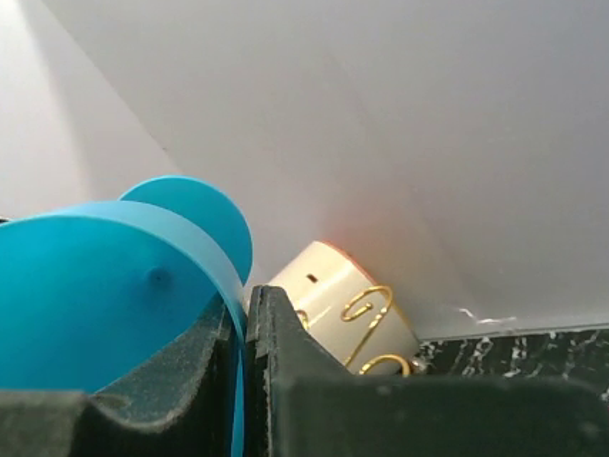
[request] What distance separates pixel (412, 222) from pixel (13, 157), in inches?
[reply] Roughly 24.7 inches.
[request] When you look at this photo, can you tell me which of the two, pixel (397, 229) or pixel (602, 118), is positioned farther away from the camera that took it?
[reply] Pixel (397, 229) sits farther back.
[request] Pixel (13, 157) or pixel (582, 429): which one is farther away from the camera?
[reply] Pixel (13, 157) is the more distant one.
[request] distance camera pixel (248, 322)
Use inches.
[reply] I'd say 4.5 inches.
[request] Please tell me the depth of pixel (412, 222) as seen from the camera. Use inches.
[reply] Depth: 33.7 inches.
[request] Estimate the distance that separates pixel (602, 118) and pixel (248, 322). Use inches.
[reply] approx 24.6 inches
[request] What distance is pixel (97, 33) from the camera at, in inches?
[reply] It's 36.1 inches away.
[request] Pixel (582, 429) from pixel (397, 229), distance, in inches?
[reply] Around 33.7 inches.
